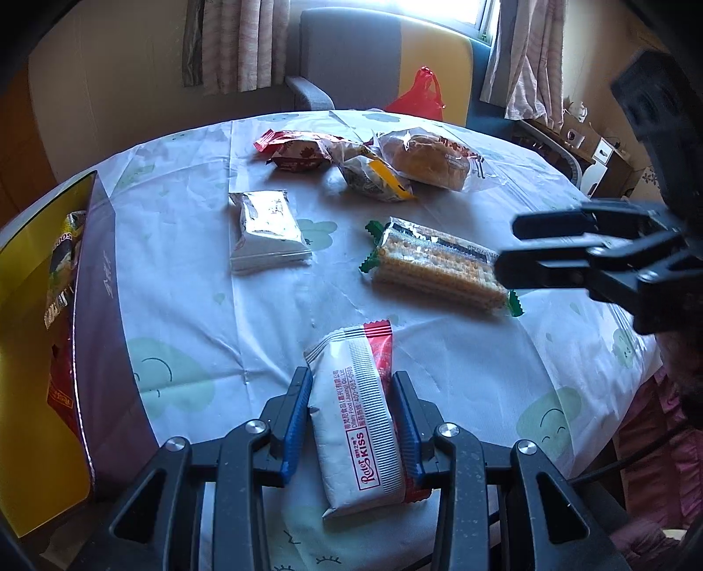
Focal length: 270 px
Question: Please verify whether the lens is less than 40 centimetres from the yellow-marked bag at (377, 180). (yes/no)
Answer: yes

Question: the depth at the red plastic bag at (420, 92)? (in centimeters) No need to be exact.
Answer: 57 centimetres

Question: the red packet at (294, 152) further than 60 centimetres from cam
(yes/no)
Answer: no

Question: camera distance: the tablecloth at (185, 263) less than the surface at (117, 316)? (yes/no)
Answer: no

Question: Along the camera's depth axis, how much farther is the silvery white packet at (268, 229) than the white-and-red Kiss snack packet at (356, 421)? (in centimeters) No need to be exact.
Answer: 7 centimetres

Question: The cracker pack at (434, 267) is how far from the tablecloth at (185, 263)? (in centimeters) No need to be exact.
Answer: 16 centimetres

